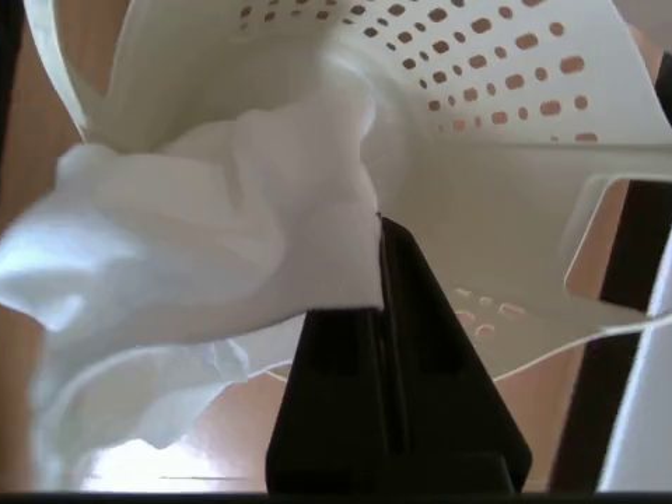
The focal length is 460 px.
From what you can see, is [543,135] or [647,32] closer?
[543,135]

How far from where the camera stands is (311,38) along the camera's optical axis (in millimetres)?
545

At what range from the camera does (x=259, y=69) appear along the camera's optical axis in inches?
21.27

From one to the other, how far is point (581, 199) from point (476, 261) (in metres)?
0.119

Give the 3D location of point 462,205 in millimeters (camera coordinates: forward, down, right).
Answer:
(544, -56, 152)

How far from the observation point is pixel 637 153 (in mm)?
390

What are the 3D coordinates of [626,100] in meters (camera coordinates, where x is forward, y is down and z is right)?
(0.385, -0.130, 0.249)

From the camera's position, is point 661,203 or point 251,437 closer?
point 251,437

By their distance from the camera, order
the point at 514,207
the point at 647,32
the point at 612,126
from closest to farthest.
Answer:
the point at 612,126
the point at 514,207
the point at 647,32

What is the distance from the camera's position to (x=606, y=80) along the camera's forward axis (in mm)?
391

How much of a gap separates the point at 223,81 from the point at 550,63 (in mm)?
346

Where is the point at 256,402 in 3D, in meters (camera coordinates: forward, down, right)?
(0.627, 0.209, -0.110)

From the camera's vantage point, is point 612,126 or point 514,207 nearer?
point 612,126

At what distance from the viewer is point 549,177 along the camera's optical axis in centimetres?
46.2

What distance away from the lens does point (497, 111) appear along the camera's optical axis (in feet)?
1.662

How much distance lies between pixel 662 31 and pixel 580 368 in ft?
1.915

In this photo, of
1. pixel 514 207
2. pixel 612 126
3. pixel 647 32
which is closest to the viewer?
pixel 612 126

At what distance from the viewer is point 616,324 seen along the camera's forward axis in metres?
0.346

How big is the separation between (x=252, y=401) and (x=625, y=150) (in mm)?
525

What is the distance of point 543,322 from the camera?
1.281 ft

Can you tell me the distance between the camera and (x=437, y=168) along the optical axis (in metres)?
0.595

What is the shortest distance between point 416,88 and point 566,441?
2.257ft

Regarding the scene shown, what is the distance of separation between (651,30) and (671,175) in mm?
528
